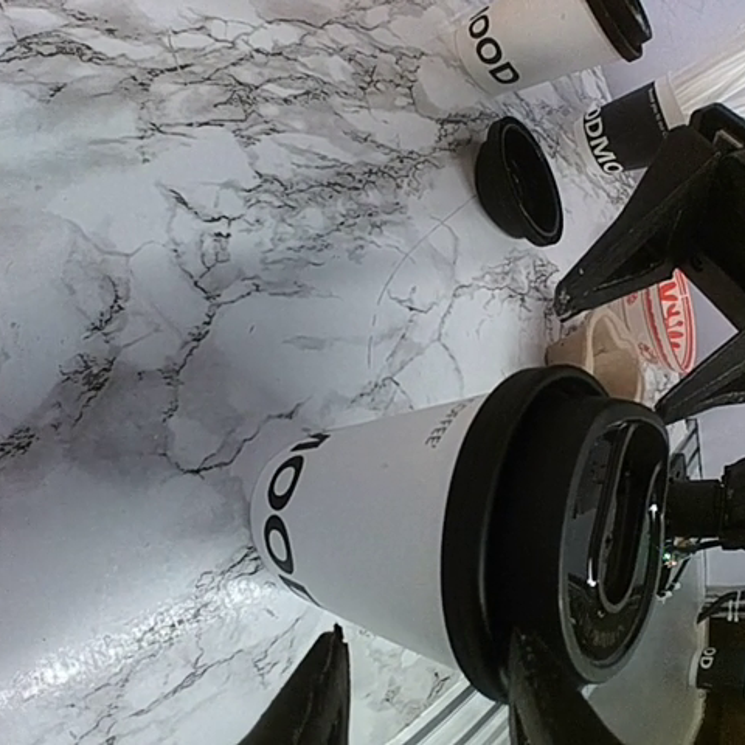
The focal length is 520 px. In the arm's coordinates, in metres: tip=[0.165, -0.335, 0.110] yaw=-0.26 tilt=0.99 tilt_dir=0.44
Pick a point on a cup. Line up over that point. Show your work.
Cup: pixel (519, 45)
Going straight down, the gripper lands at: (203, 572)
Gap right in the image ≈ 0.160 m
Gap up in the image ≈ 0.296 m
Image right, in the arm's axes = (cos(yaw), sin(yaw)) = (cos(-0.26), sin(-0.26)) = (0.966, -0.257)
Image up, in the arm's axes = (-sin(yaw), cos(yaw)) = (0.257, 0.966)
Move = gap right × image right + gap up × image up = 0.160 × (0.966, -0.257) + 0.296 × (0.257, 0.966) = (0.231, 0.245) m
Goal = tip + move = (0.165, -0.335) + (0.231, 0.245) = (0.396, -0.090) m
Distance to move = √(0.231² + 0.245²) = 0.337 m
Already lined up (within 0.02 m)? 0.337 ≥ 0.02, so no
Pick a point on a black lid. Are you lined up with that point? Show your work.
Black lid: pixel (502, 169)
Going straight down, the gripper lands at: (203, 572)
Gap right in the image ≈ 0.156 m
Gap up in the image ≈ 0.202 m
Image right, in the arm's axes = (cos(yaw), sin(yaw)) = (cos(-0.26), sin(-0.26)) = (0.966, -0.257)
Image up, in the arm's axes = (-sin(yaw), cos(yaw)) = (0.257, 0.966)
Move = gap right × image right + gap up × image up = 0.156 × (0.966, -0.257) + 0.202 × (0.257, 0.966) = (0.203, 0.155) m
Goal = tip + move = (0.165, -0.335) + (0.203, 0.155) = (0.368, -0.180) m
Distance to move = √(0.203² + 0.155²) = 0.255 m
Lined up (within 0.02 m)? 0.255 ≥ 0.02, so no
